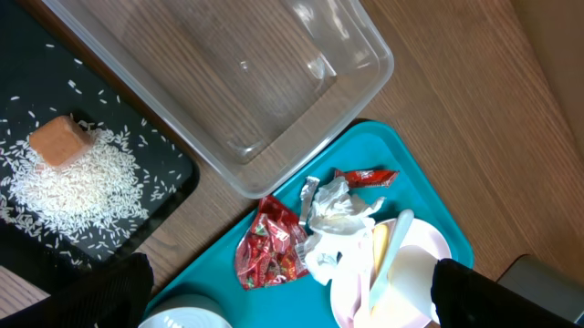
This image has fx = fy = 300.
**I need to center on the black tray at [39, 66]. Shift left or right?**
left

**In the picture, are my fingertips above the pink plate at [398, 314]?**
yes

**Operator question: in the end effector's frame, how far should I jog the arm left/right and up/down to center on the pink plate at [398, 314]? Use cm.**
right: 15.2; down: 30.8

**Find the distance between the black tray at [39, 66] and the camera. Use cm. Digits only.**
27.8

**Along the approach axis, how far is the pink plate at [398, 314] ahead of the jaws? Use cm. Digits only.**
21.5

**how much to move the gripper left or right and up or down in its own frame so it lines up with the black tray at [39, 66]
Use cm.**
left: 24.0; up: 3.4

